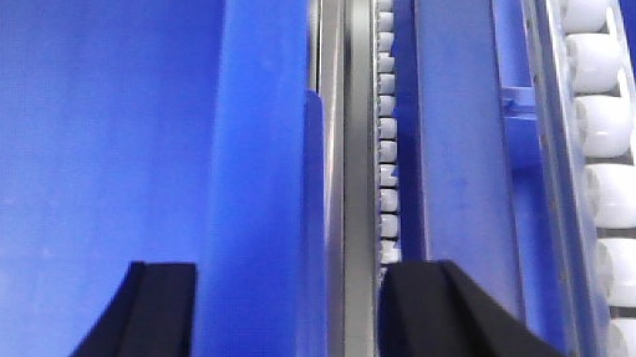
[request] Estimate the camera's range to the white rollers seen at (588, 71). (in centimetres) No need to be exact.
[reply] 30 cm
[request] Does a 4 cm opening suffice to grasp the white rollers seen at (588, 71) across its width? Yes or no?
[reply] yes
